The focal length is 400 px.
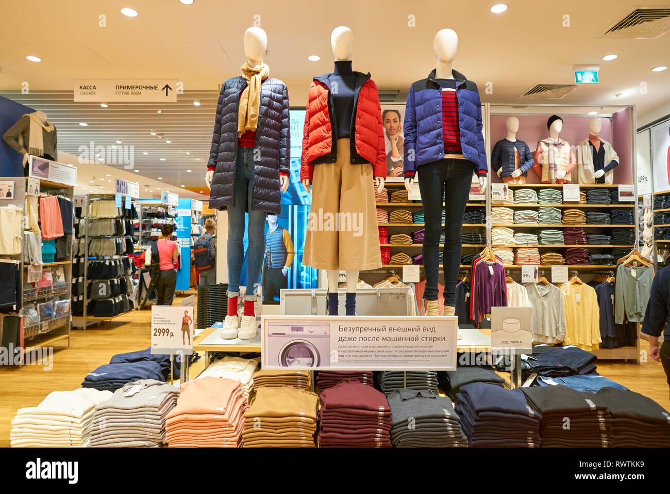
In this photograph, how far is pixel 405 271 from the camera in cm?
459

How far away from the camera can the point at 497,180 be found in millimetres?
5055

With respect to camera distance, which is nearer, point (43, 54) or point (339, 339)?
point (339, 339)

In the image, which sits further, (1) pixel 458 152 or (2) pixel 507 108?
(2) pixel 507 108

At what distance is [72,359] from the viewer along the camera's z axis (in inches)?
170

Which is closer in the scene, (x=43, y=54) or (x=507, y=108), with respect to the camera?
(x=43, y=54)

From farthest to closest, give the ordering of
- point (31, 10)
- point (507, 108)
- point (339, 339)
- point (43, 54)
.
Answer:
1. point (507, 108)
2. point (43, 54)
3. point (31, 10)
4. point (339, 339)

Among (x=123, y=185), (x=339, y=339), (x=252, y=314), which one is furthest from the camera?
(x=123, y=185)

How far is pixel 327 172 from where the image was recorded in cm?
230

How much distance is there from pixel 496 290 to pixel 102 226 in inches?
218

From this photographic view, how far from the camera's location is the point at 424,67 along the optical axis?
170 inches

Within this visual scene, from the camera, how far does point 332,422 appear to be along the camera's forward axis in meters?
1.79

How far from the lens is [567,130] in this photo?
17.0 feet

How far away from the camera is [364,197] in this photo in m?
2.29

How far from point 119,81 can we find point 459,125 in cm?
388

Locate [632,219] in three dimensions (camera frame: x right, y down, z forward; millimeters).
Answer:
(3609, -332, 4809)

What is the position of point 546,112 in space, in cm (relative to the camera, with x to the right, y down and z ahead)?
(276, -176, 517)

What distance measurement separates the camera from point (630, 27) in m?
3.51

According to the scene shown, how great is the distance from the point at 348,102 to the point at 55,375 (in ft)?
12.3

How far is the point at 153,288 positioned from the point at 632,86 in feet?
20.2

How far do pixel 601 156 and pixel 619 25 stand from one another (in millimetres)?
1844

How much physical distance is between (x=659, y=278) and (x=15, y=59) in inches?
240

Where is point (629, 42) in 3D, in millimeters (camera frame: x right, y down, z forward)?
(2821, -1959, 3791)
